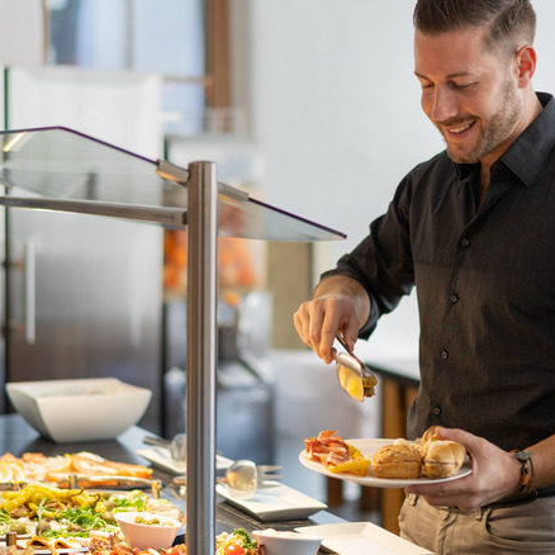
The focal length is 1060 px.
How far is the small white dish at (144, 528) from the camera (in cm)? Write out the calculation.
Edges: (116, 523), (181, 523)
True span ~ 8.3 cm
Apparent span = 181 - 116 = 65 px
Distance from the camera = focal length * true span / apparent span = 1060 * 8.3 / 65 = 135.4 cm
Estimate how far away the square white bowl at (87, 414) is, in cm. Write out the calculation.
Edges: (11, 402), (152, 394)
True span ~ 29.6 cm
Apparent span = sqrt((152 - 11)**2 + (402 - 394)**2) = 141 px
Distance from the camera = focal length * true span / apparent span = 1060 * 29.6 / 141 = 222.5 cm
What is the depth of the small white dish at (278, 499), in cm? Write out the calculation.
Edges: (225, 501), (322, 502)
True span ~ 14.7 cm
Apparent span = sqrt((322 - 225)**2 + (502 - 501)**2) = 97 px
Distance from the camera = focal length * true span / apparent span = 1060 * 14.7 / 97 = 160.6 cm
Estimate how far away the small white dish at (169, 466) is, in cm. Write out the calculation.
Edges: (136, 452), (230, 466)
True span ~ 17.6 cm
Apparent span = sqrt((230 - 136)**2 + (466 - 452)**2) = 95 px
Distance from the camera = focal length * true span / apparent span = 1060 * 17.6 / 95 = 196.4 cm
